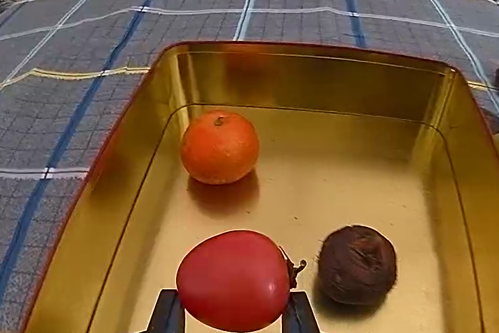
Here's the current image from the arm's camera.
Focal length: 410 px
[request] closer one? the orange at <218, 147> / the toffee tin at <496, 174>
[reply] toffee tin
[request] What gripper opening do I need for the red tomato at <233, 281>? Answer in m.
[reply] 0.031
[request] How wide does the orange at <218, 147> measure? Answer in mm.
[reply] 40
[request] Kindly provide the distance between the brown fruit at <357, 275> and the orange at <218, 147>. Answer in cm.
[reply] 8.9
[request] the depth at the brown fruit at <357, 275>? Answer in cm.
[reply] 15.7
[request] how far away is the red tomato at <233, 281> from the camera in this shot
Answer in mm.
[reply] 103
